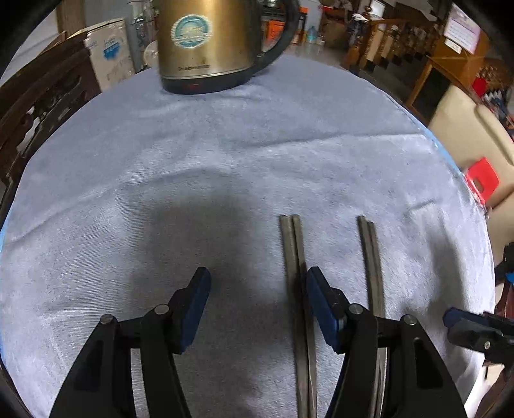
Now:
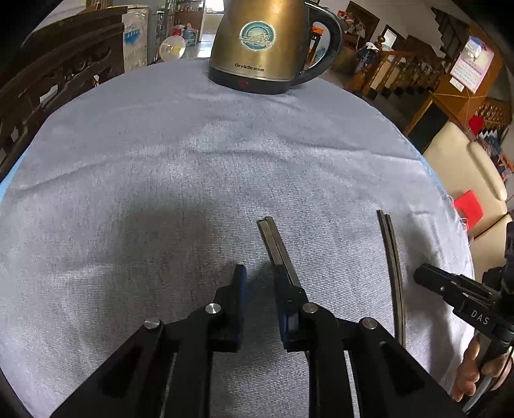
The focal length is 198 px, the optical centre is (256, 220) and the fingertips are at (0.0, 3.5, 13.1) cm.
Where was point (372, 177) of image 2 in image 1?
[352, 170]
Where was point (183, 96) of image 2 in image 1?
[134, 117]
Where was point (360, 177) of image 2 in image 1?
[334, 173]
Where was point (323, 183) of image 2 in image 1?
[276, 194]
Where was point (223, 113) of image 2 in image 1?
[167, 128]
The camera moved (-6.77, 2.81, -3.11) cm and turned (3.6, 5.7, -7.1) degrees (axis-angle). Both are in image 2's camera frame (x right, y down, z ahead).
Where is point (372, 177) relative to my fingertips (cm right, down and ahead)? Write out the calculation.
Same point in image 1: (352, 170)
Lens distortion: too large to triangulate
Estimated depth ≈ 22.4 cm
Right of the camera ≈ 15.2 cm
Down from the camera ≈ -5.7 cm
From the fingertips = (right, down, depth) − fingertips = (15.2, -5.7, 22.4) − (0.0, 3.5, 13.1) = (15.2, -9.2, 9.3) cm
If I closed now, would that point be between the fingertips? no
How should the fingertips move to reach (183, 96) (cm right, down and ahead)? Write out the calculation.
Same point in image 1: (134, 117)
Lens distortion: too large to triangulate
Estimated depth ≈ 22.5 cm
Right of the camera ≈ -10.3 cm
Down from the camera ≈ -17.5 cm
From the fingertips = (right, down, depth) − fingertips = (-10.3, -17.5, 22.5) − (0.0, 3.5, 13.1) = (-10.3, -21.0, 9.4) cm
If I closed now, would that point be between the fingertips? no
